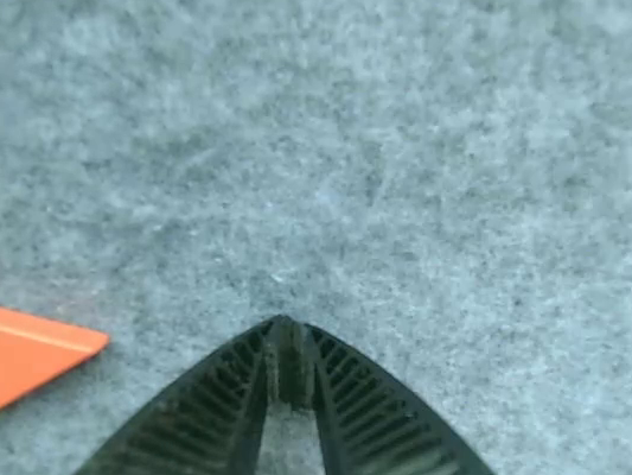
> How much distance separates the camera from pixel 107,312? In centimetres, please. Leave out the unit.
12
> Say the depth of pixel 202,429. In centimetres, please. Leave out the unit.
9
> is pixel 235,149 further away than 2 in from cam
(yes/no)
yes
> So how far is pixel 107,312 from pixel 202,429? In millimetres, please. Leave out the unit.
42
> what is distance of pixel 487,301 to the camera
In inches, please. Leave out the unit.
5
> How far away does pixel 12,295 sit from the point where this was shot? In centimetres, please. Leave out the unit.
12
